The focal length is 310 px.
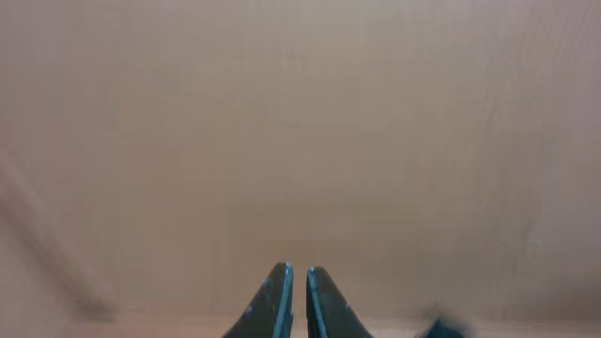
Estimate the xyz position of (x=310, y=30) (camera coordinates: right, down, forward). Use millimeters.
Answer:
(10, -160, 349)

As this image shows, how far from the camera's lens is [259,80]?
38.3 centimetres

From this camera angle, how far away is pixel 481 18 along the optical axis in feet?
1.10

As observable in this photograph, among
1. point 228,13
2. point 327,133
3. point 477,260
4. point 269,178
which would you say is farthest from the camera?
point 477,260

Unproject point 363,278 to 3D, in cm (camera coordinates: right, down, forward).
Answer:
(11.8, 20.6, 57.9)

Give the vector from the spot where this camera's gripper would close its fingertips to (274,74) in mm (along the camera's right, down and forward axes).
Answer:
(-33, -152, 283)

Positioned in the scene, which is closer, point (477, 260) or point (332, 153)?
point (332, 153)

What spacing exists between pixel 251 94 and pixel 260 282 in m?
0.38

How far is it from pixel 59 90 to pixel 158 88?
13.7cm

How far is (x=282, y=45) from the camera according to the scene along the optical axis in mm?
360

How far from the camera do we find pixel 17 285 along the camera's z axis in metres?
0.58

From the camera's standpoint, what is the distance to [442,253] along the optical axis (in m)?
0.53

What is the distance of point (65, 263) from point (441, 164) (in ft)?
2.36

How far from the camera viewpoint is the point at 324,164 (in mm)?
446

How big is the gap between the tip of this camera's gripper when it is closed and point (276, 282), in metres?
0.02

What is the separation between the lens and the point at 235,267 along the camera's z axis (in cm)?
57.8

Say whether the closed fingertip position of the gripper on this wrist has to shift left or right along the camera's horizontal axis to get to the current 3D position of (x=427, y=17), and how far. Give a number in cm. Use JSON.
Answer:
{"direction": "right", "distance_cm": 14.1}

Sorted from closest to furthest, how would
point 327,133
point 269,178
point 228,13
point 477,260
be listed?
point 228,13
point 327,133
point 269,178
point 477,260

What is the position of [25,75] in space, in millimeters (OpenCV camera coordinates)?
(-360, -123, 393)

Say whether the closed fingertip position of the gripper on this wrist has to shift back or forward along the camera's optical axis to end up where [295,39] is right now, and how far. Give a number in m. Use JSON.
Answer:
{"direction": "forward", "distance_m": 0.260}

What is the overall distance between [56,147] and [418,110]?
523 mm

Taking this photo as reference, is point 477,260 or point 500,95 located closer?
point 500,95

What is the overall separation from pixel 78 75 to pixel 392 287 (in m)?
0.61

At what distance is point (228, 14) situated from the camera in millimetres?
344

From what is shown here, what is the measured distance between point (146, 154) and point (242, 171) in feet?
0.47

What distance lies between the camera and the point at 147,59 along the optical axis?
375 mm

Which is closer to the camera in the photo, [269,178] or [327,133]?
[327,133]
